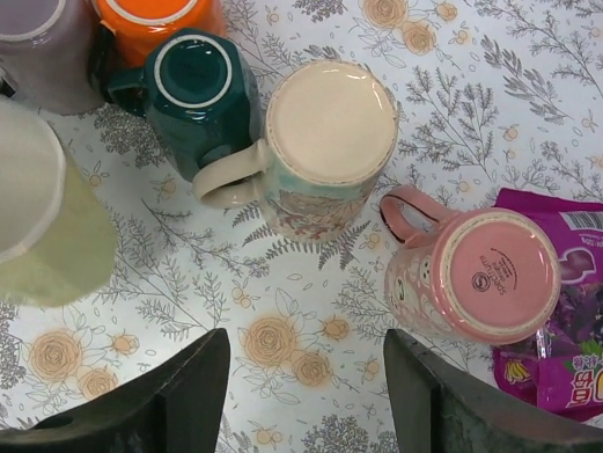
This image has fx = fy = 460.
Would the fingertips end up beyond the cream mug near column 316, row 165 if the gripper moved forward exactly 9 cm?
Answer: No
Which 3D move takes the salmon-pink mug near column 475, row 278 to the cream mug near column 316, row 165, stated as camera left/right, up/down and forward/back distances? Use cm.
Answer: Left: 9.8 cm, up: 6.2 cm and back: 2.9 cm
